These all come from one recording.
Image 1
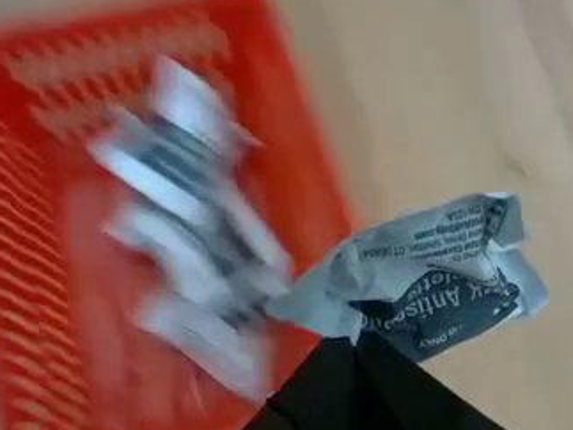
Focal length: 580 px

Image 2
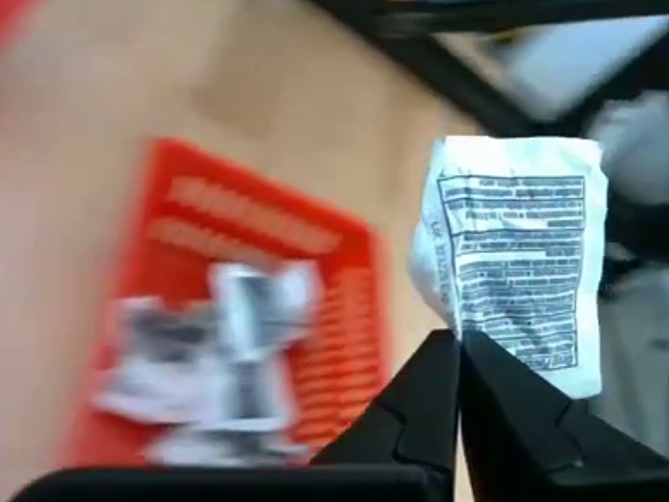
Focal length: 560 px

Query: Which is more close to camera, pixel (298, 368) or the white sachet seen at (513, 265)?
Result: The white sachet seen at (513, 265)
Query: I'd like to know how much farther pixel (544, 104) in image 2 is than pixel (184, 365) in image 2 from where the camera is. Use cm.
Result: 34.4 cm
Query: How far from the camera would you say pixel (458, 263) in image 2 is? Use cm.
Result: 11.0 cm
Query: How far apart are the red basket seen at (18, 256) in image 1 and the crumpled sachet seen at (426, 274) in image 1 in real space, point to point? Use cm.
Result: 14.7 cm
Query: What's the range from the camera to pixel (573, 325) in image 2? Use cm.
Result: 11.7 cm
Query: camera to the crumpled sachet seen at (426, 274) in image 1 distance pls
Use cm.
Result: 10.2 cm
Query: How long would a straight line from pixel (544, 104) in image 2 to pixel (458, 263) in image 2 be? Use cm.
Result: 55.3 cm
